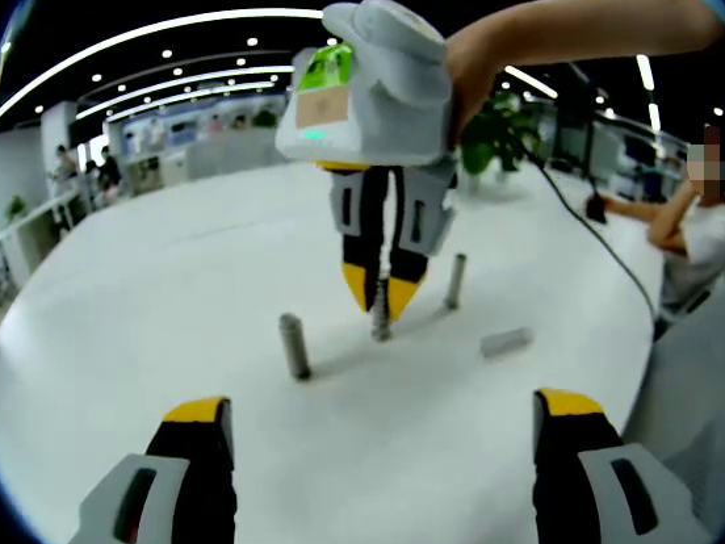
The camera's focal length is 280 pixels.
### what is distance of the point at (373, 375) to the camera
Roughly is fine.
About 21 cm.

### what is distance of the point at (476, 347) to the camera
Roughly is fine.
About 23 cm.

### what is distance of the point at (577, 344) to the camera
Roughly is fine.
About 21 cm.

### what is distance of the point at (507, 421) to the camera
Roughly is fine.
About 16 cm.

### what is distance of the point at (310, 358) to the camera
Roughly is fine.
About 22 cm.

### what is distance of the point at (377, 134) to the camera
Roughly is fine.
About 9 cm.

